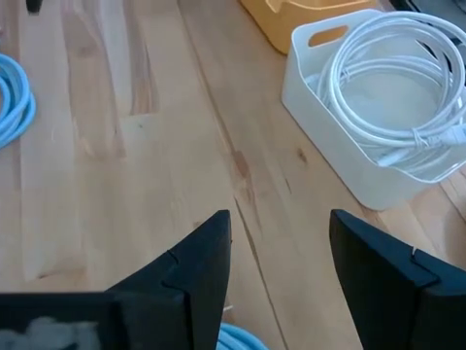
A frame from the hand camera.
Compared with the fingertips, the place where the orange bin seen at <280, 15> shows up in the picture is higher.
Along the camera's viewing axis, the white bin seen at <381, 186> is 28.7 cm out.
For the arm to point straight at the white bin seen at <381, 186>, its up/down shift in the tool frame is 5.5 cm down.
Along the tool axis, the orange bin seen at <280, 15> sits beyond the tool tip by 30.2 cm.
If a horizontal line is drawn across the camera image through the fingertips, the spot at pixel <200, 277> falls below it.
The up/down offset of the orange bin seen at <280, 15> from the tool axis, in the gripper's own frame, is 10.0 cm up.
